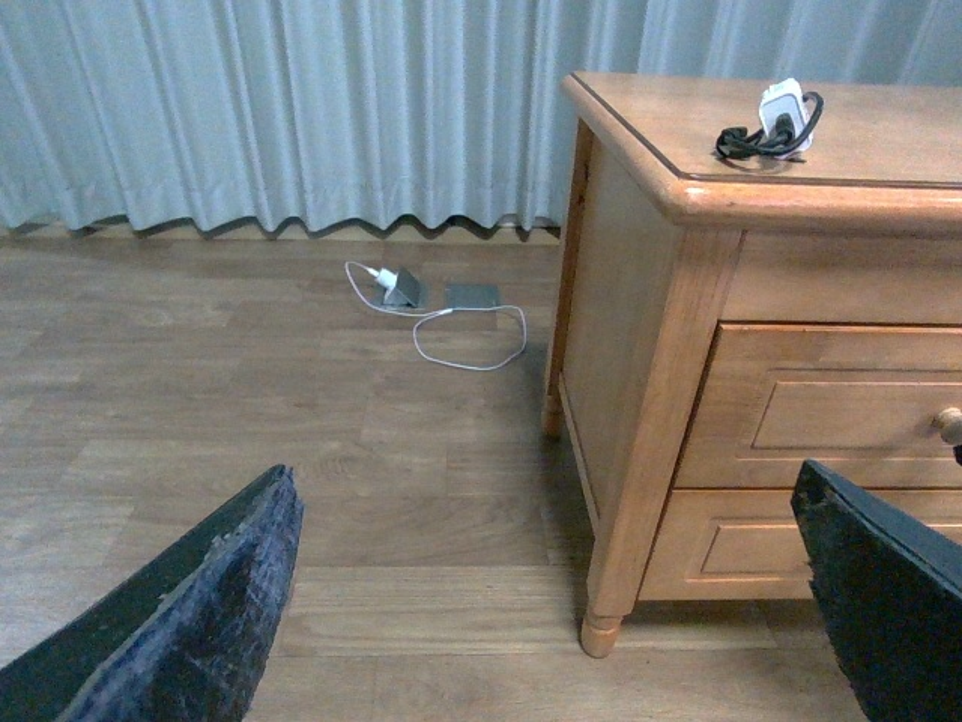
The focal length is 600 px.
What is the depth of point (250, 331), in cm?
119.4
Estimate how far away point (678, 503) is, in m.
0.487
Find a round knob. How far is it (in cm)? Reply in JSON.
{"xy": [947, 421], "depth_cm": 43.7}
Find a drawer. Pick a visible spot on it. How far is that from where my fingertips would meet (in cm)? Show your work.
Where the fingertips would meet: at (533, 496), depth ≈ 10.2 cm
Drawer: at (847, 397), depth ≈ 42.7 cm
Ahead = object depth − fingertip depth = 42.7 − 10.2 = 32.5 cm
Right of the fingertips ≈ 25.4 cm
Down from the fingertips ≈ -0.2 cm
Straight-line distance = √(ahead² + right² + down²) = √(32.5² + 25.4² + (-0.2)²) = 41.2 cm
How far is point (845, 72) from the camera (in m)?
1.392
